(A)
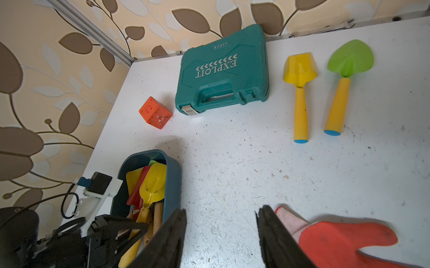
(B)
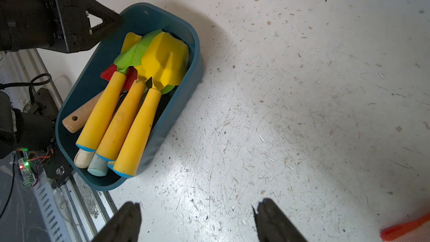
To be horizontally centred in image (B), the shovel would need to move right.
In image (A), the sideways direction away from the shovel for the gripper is left.
